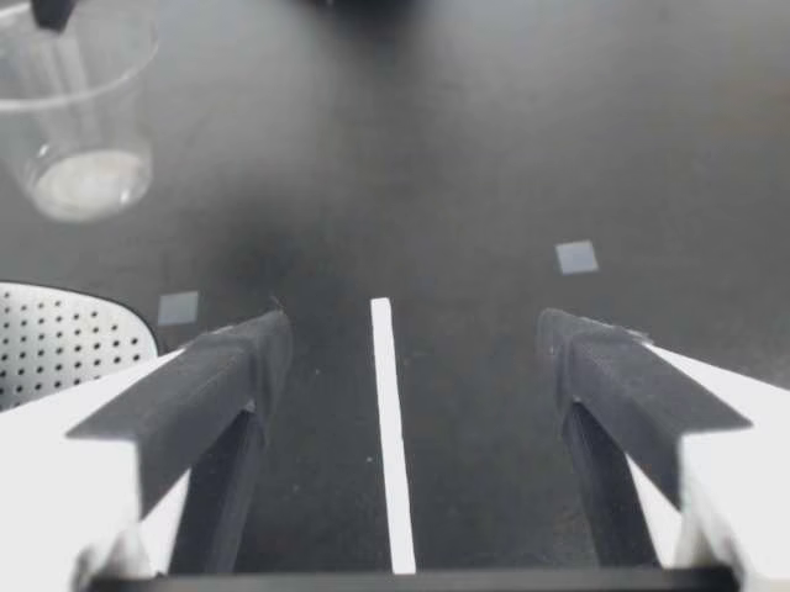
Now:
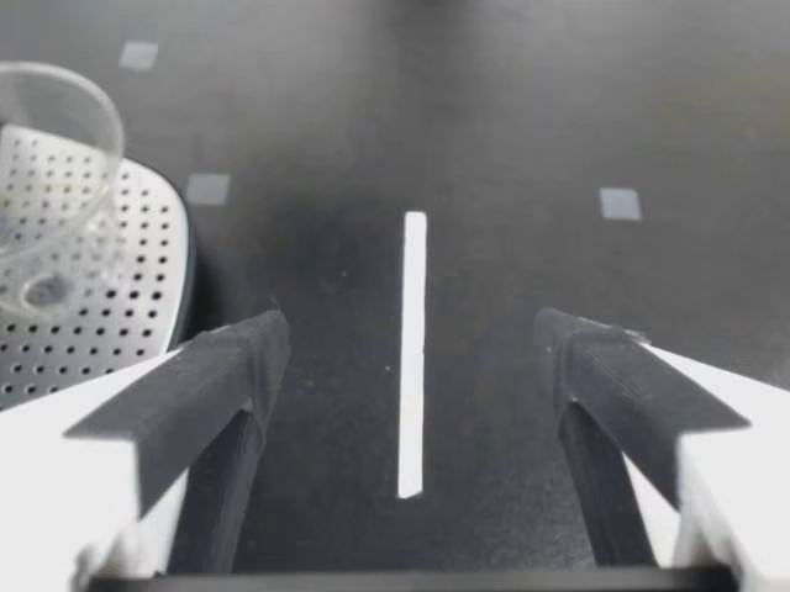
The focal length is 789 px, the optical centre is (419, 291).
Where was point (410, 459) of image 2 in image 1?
[401, 548]
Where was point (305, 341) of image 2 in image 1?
[286, 444]
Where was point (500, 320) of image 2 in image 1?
[473, 393]
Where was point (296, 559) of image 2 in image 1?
out of view
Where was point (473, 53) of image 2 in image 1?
[416, 131]
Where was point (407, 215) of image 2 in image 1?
[372, 303]
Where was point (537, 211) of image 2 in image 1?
[496, 278]
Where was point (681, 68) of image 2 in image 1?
[619, 111]
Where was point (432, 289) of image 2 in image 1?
[403, 372]
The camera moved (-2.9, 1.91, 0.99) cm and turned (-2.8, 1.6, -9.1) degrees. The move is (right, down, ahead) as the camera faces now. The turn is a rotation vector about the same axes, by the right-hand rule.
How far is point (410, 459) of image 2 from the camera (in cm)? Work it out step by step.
Same point in image 1: (401, 548)
Lens distortion: small
With the camera's turn undone = (401, 548) rotated by (2.8, -1.6, 9.1) degrees = (343, 499)
Parallax in x = 343 - 410 = -67 px
Pixels from centre = 343 - 419 = -76 px
Depth = (focal length * move right - pixels from centre * move ahead) / parallax = (789 * (-2.9) - (-76) * 0.99) / (-67) = (-2288.1 - (-75.24)) / (-67) = -2212.86 / (-67) = 33.0 cm
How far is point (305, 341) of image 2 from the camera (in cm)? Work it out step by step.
Same point in image 1: (286, 444)
Lens distortion: small
With the camera's turn undone = (286, 444) rotated by (2.8, -1.6, 9.1) degrees = (245, 381)
Parallax in x = 245 - 305 = -60 px
Pixels from centre = 245 - 419 = -174 px
Depth = (focal length * move right - pixels from centre * move ahead) / parallax = (789 * (-2.9) - (-174) * 0.99) / (-60) = (-2288.1 - (-172.26)) / (-60) = -2115.84 / (-60) = 35.3 cm
